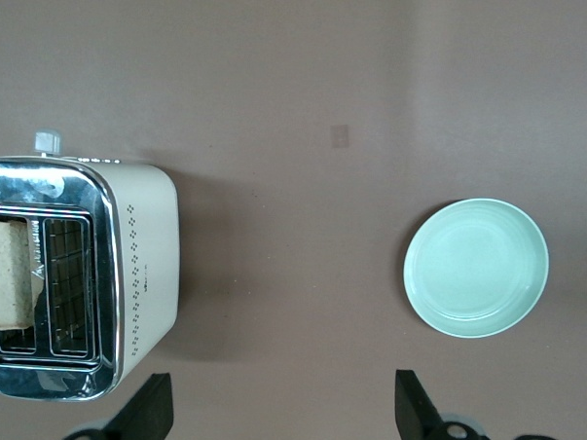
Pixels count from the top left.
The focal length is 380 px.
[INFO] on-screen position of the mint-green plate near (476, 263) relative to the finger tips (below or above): above
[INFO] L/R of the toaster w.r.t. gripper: left
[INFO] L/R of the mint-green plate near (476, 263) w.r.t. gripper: right
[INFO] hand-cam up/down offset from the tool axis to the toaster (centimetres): up by 1.3
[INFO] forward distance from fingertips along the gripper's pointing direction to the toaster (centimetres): 20.1
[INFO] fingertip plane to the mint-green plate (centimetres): 36.9
